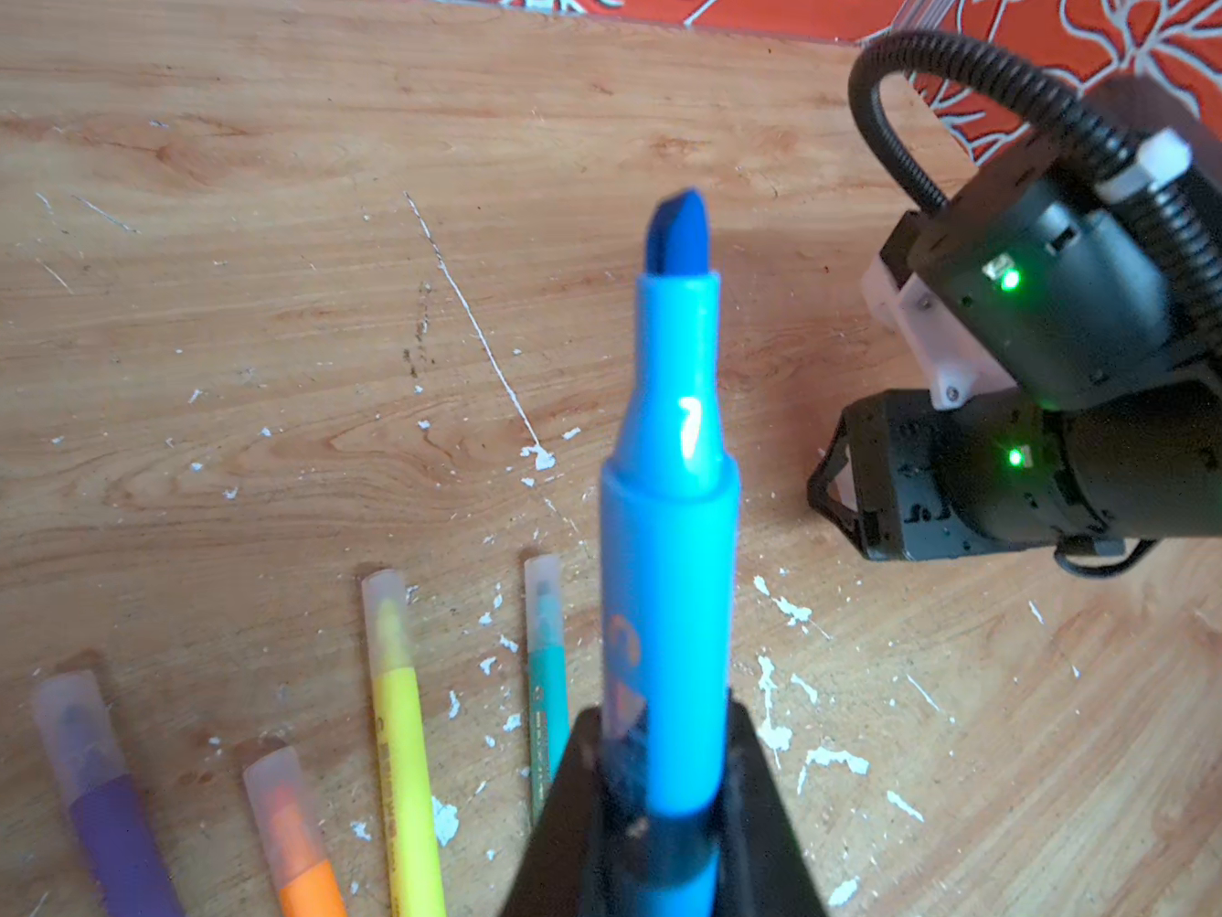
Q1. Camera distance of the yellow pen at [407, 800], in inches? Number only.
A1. 8.2

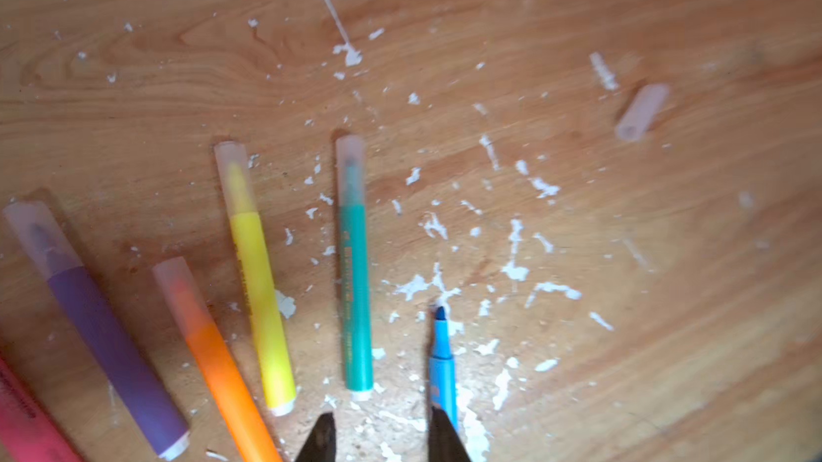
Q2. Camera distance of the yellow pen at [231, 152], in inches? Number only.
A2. 6.8

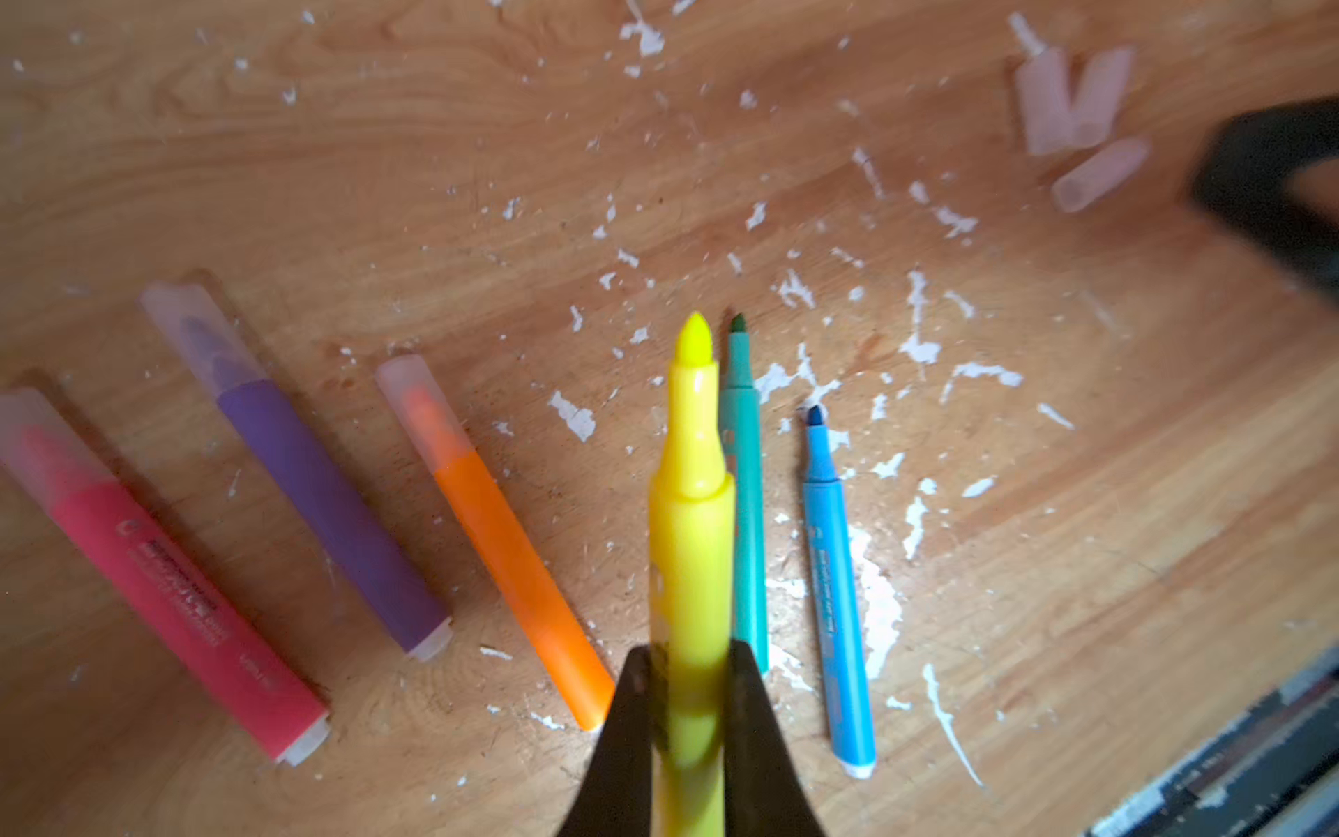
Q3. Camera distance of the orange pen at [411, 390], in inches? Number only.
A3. 6.0

